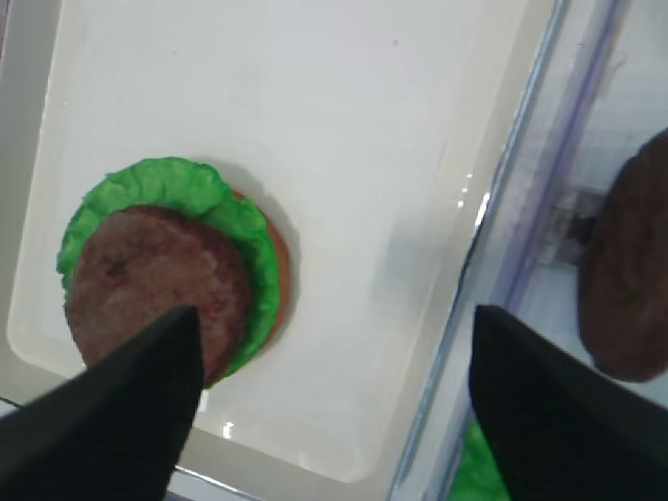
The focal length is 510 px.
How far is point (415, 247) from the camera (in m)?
0.25
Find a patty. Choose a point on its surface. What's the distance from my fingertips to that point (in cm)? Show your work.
Where the fingertips would meet: pixel (335, 338), depth ≈ 12.2 cm
Patty: pixel (151, 260), depth ≈ 23.2 cm
Forward = object depth - fingertip depth = 23.2 - 12.2 = 11.0 cm
Right of the fingertips ≈ -8.4 cm
Down from the fingertips ≈ -1.3 cm
Straight-line distance = √(forward² + right² + down²) = √(11.0² + (-8.4)² + (-1.3)²) = 13.9 cm
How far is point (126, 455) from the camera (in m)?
0.08
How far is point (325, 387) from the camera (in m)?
0.27
